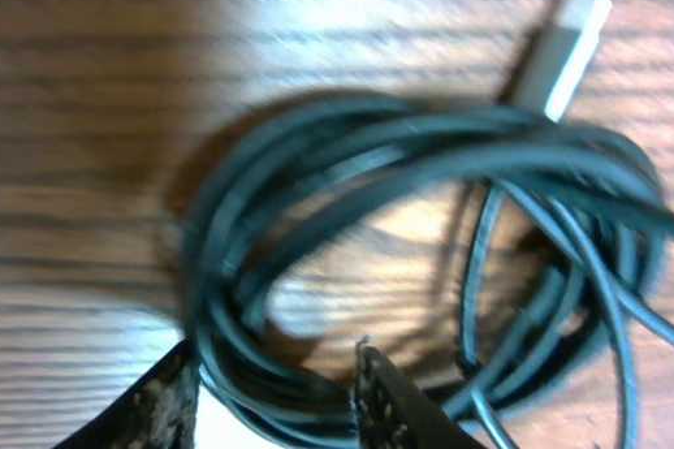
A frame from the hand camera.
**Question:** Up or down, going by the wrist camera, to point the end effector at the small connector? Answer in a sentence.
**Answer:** In this camera frame, the fingers aim at the small connector once they move up.

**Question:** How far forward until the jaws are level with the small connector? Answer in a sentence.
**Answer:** The fingertips would come level with the small connector after a forward move of 0.028 meters.

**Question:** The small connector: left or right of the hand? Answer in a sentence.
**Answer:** The lateral correction needed for the small connector is to the right.

